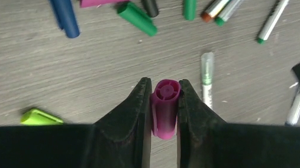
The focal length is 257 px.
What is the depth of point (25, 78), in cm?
20.4
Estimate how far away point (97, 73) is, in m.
0.236
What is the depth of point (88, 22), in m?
0.206
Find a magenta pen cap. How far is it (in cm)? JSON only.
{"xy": [165, 113], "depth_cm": 11.8}
